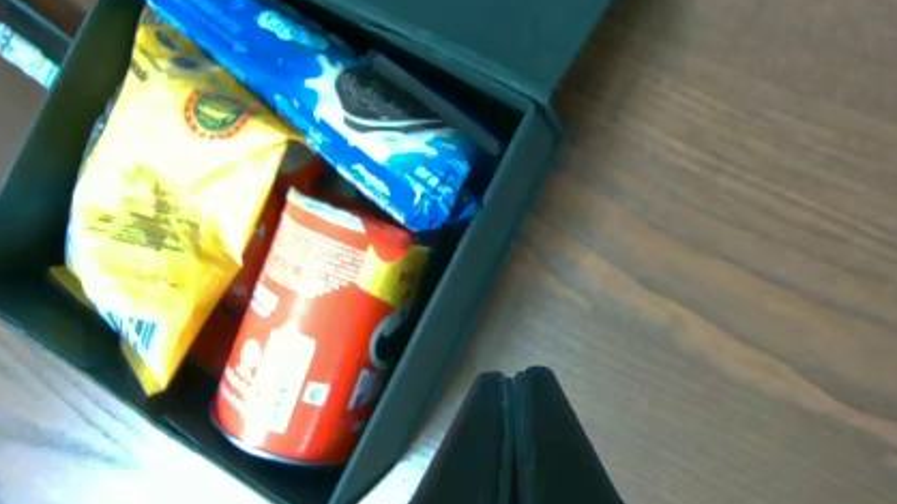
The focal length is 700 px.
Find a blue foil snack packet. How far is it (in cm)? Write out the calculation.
Pixel: (374, 134)
Opposite edges: (279, 114), (337, 39)
Apparent span = √((337 − 279)² + (114 − 39)²) = 95 px
True span ≈ 3.8 cm
Depth = focal length × true span / apparent span = 700 × 3.8 / 95 = 28.0 cm
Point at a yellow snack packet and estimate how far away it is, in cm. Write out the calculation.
Pixel: (183, 157)
Opposite edges: (82, 170), (245, 247)
Apparent span = √((245 − 82)² + (247 − 170)²) = 180 px
True span ≈ 7.1 cm
Depth = focal length × true span / apparent span = 700 × 7.1 / 180 = 27.6 cm
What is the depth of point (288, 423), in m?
0.271
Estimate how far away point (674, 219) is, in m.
0.319
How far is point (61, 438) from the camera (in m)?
0.366
